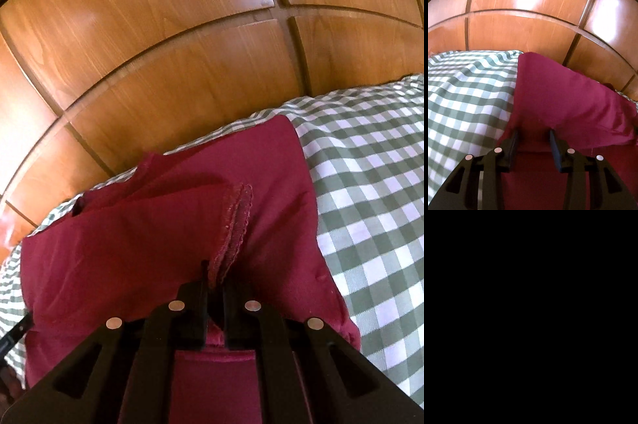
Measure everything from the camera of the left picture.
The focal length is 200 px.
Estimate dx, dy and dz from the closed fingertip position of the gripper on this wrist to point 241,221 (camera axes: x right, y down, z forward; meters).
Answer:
(0.014, -0.034, -0.011)

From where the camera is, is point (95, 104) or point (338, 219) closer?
point (338, 219)

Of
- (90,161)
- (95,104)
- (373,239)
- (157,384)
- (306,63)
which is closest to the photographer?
(157,384)

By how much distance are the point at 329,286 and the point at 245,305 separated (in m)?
0.05

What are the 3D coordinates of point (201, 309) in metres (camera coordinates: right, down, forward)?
(-0.004, 0.041, 0.077)

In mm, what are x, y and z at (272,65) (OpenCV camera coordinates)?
(91, -227, 242)

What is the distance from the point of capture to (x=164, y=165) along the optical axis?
208 mm

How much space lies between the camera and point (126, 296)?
127 millimetres

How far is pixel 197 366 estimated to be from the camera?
0.09 metres

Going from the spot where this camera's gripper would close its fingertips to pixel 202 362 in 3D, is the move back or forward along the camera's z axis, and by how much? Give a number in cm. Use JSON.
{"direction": "back", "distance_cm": 3.5}

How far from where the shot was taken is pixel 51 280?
164 mm

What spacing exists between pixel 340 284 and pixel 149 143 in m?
0.36

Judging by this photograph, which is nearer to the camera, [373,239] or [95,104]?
[373,239]

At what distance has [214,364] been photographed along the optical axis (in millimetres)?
91

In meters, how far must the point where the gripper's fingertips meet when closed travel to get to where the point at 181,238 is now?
0.03

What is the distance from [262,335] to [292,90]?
0.35 metres

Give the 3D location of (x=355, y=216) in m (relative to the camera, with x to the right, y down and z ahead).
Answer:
(0.101, 0.003, 0.117)

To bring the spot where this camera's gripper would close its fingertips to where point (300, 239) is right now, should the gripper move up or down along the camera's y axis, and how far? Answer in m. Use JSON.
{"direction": "up", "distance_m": 0.024}

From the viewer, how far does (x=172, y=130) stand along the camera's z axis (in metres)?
0.33

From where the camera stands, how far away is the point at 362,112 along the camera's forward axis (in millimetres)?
170

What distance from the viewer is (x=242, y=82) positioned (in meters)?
0.27

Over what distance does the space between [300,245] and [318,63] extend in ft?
1.03

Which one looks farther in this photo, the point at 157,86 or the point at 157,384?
the point at 157,86

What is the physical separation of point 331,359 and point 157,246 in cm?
12.7

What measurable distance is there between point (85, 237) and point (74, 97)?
272 millimetres

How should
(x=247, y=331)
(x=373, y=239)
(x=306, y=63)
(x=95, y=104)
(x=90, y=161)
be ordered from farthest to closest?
(x=90, y=161) > (x=95, y=104) > (x=306, y=63) > (x=373, y=239) > (x=247, y=331)

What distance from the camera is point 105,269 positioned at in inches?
5.68
